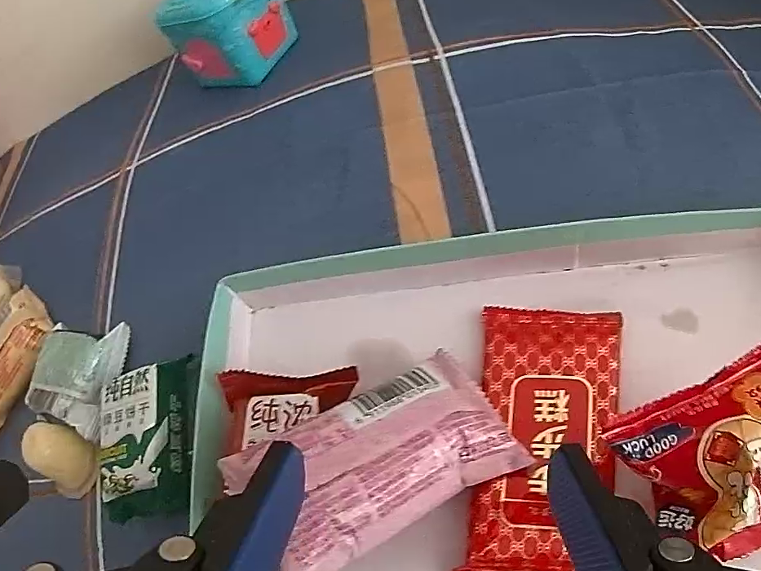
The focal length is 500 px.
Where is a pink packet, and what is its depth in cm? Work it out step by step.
Pixel: (422, 436)
Edge pixels: (338, 406), (406, 526)
Size in pixels = √((406 - 338)² + (526 - 406)²) = 138 px
Physical size ≈ 4.7 cm
Depth = focal length · physical size / size in pixels = 500 · 4.7 / 138 = 17.0 cm
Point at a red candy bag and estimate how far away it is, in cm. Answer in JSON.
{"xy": [264, 404], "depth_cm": 19.7}
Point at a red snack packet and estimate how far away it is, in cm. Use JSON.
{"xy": [699, 440], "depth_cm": 13.6}
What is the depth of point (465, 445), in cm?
16.7
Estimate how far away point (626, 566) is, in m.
0.069
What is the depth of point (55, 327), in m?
0.258
